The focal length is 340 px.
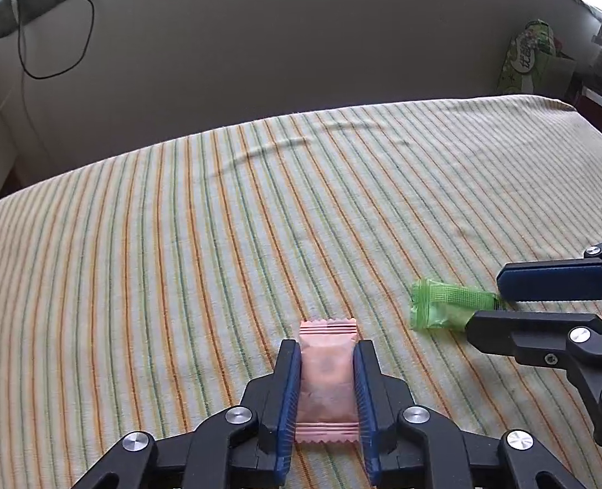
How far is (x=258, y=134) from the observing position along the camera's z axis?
225mm

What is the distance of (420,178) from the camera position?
0.196m

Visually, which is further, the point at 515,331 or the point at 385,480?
the point at 515,331

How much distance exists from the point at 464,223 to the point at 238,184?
0.421 ft

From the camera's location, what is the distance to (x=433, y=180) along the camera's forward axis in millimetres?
195

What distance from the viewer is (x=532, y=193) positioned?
7.53 inches

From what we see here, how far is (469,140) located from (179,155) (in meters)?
0.209

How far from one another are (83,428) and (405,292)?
5.95 inches

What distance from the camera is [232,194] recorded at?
0.609 ft

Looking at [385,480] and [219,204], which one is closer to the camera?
[385,480]

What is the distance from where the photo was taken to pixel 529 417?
0.332ft

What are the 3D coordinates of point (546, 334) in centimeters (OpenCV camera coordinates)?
(8.2, 2.9, 8.9)

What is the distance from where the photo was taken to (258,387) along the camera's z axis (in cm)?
9.3

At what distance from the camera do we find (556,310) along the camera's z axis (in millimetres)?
133

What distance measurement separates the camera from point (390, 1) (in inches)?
20.09

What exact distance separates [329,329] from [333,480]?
0.058 meters

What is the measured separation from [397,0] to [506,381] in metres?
0.667

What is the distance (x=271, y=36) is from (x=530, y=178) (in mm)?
495

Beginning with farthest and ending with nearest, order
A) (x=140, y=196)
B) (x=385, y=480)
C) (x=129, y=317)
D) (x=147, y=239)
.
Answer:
(x=140, y=196), (x=147, y=239), (x=129, y=317), (x=385, y=480)

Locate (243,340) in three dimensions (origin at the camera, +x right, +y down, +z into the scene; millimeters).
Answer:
(-23, 38, 131)

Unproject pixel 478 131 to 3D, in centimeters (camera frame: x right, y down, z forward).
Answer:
(14.1, -9.3, 23.7)

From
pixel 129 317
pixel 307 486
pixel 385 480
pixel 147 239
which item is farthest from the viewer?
pixel 147 239
